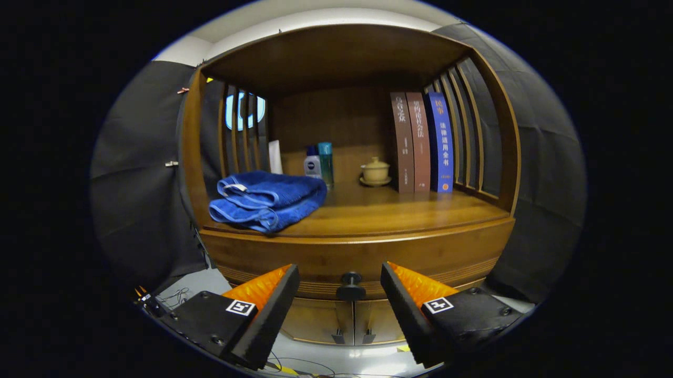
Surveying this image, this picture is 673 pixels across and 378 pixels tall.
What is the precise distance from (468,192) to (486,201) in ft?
0.225

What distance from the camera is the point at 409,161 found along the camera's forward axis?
1.146ft

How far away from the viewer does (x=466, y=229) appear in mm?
175

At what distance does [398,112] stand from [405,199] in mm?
218

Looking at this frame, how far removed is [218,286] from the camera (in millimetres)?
806

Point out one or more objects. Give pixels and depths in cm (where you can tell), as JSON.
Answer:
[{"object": "folded blue terry towel", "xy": [268, 200], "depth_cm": 24.4}, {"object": "teal bottle", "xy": [326, 161], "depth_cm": 45.4}, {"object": "polished wooden countertop", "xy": [400, 212], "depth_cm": 25.7}, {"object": "saucer", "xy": [376, 184], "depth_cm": 43.5}, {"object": "dark round knob", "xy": [350, 285]}, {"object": "brown wooden cabinet", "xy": [191, 157]}]

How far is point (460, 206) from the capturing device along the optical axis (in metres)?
0.245

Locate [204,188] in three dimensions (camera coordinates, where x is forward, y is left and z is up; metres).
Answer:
(0.244, 0.250, 0.017)

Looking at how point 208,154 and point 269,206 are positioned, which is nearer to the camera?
point 269,206

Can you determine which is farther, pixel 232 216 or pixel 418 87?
pixel 418 87

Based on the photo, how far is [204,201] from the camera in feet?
0.798

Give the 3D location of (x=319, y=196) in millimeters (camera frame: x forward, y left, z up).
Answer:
(334, 39, -1)

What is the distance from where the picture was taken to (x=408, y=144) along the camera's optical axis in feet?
1.109

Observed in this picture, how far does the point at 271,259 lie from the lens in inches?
8.36

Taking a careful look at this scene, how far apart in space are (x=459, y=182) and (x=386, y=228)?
0.287 m

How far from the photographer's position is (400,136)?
13.22 inches

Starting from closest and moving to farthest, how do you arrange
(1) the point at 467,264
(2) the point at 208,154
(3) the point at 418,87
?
1. (1) the point at 467,264
2. (3) the point at 418,87
3. (2) the point at 208,154

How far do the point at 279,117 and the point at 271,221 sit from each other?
46.8 centimetres
